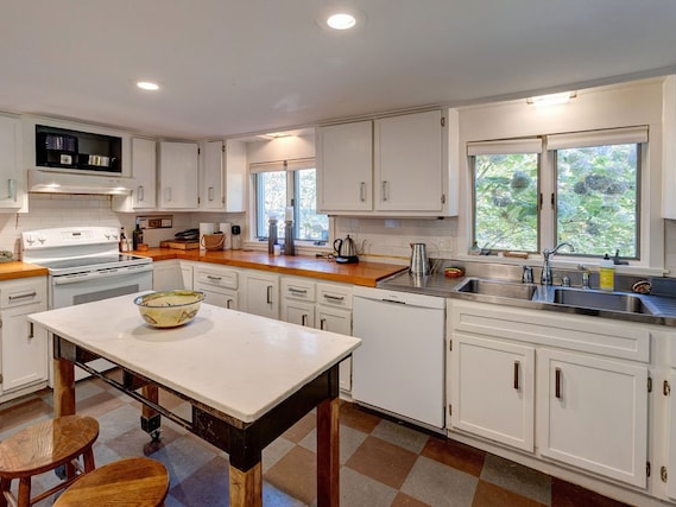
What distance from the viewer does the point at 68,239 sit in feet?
10.9

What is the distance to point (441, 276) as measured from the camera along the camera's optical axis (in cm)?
287

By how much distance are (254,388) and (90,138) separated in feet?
10.9

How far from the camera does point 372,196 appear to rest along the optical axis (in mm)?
2988

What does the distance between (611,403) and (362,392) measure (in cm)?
138

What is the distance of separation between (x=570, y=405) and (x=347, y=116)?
7.84 feet

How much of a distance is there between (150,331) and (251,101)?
68.4 inches

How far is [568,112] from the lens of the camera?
8.31 feet

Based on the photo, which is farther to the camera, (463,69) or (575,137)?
(575,137)

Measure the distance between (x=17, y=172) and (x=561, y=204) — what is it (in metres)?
3.96

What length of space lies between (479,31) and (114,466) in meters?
2.18

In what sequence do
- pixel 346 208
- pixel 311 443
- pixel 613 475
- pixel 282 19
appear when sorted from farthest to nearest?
pixel 346 208 → pixel 311 443 → pixel 613 475 → pixel 282 19

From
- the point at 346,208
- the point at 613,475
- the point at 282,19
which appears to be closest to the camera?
the point at 282,19

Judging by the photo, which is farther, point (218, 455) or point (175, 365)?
point (218, 455)

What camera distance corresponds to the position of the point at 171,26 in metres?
1.58

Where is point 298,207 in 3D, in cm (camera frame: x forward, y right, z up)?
(388, -40, 46)

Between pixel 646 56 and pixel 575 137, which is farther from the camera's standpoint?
pixel 575 137

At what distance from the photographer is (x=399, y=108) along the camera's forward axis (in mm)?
2813

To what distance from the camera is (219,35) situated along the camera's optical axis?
1660 mm

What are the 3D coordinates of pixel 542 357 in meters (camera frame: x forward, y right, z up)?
(2.04, 1.05, -0.54)

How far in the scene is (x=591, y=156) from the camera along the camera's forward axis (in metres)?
2.56

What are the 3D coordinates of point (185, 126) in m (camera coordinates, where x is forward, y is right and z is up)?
(3.40, -1.35, 1.13)

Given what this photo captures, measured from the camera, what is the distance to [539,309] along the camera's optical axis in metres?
2.04
